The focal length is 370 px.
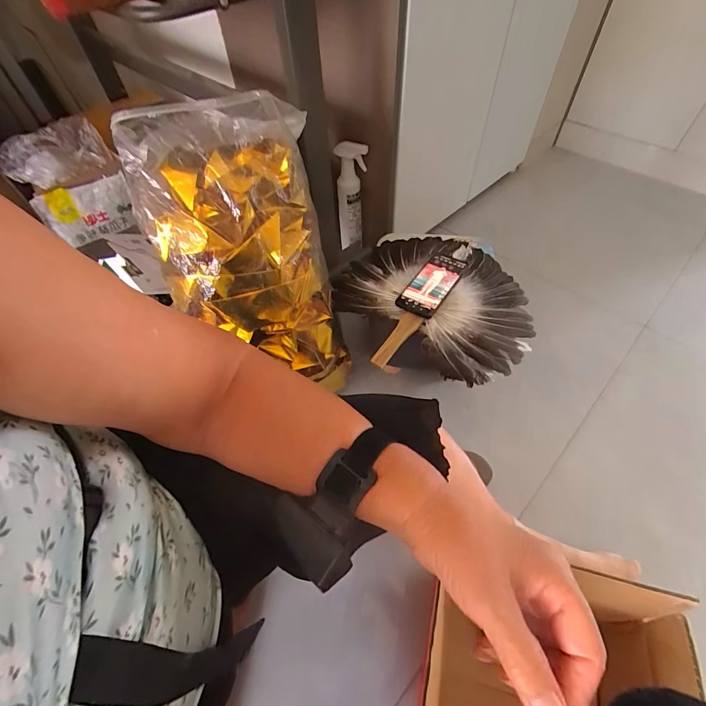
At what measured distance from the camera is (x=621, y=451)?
723 mm

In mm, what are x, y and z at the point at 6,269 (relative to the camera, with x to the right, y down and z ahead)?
(-161, -39, 170)

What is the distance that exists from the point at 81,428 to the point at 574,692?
366 mm

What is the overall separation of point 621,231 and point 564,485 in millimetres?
1079

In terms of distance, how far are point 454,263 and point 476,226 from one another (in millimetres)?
630

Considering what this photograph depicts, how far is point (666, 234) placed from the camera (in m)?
1.27

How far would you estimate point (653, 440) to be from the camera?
0.75 metres

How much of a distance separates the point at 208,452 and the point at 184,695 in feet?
0.52

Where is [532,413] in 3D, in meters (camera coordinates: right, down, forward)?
(0.378, 0.128, 0.771)

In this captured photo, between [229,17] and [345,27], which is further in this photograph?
[229,17]

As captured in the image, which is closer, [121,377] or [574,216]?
[121,377]

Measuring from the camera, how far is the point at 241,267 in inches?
22.01

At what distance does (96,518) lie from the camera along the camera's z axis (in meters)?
0.25

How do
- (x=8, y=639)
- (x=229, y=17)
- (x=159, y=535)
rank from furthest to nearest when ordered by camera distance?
(x=229, y=17), (x=159, y=535), (x=8, y=639)

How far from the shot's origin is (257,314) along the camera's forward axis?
1.958 ft

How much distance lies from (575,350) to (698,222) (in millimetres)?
910

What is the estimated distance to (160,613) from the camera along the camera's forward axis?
0.802 feet

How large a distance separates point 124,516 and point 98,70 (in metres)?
1.47

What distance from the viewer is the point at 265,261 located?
22.39 inches

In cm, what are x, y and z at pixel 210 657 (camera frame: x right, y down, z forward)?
(-9.9, 21.0, 25.2)

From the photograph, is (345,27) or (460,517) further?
(345,27)

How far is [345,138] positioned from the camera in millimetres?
817

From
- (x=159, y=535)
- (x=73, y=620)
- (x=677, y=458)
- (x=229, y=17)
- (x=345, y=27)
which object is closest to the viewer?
(x=73, y=620)
